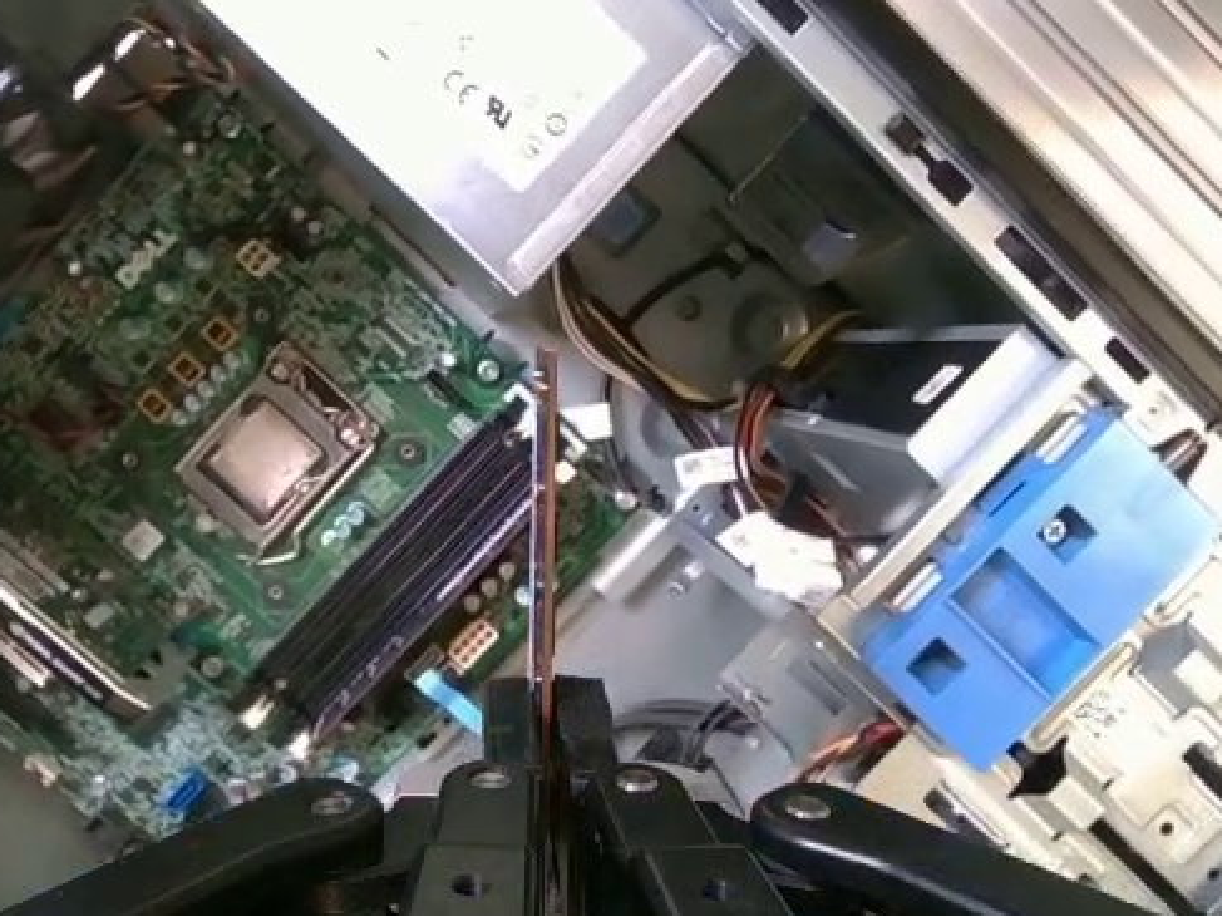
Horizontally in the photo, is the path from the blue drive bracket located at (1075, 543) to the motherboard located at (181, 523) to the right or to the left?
Left.
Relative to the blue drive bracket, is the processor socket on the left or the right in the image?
Left.
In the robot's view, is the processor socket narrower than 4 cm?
Nope.
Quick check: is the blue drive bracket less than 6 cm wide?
Yep.
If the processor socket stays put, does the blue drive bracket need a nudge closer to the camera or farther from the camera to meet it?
Farther.
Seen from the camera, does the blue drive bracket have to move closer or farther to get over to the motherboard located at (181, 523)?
Farther.
